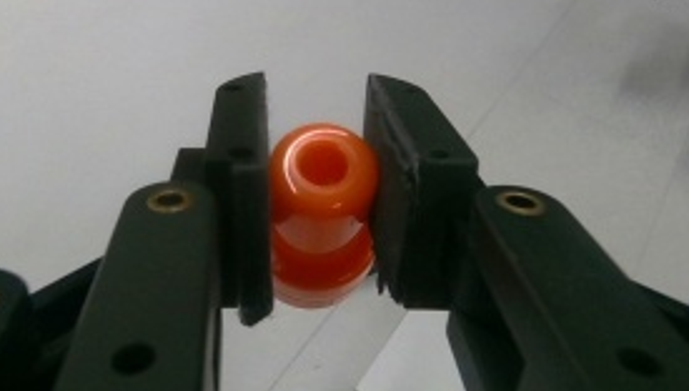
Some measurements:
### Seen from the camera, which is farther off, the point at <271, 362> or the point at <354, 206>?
the point at <271, 362>

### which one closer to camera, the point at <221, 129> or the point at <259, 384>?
the point at <221, 129>

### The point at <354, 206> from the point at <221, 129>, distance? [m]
0.028 m

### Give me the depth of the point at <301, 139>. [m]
0.102 m

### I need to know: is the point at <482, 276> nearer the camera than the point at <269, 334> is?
yep

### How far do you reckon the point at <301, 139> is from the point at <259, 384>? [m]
0.117 m

